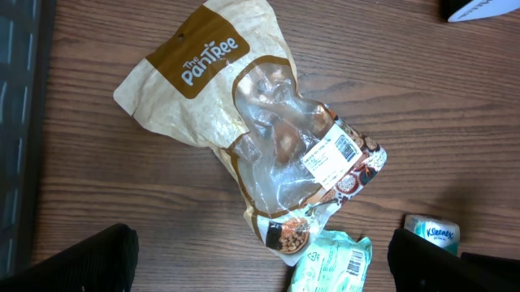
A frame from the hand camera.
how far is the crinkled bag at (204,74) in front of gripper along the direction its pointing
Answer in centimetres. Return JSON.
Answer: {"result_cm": 13.2}
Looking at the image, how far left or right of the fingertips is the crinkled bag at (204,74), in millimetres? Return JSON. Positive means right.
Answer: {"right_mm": -42}
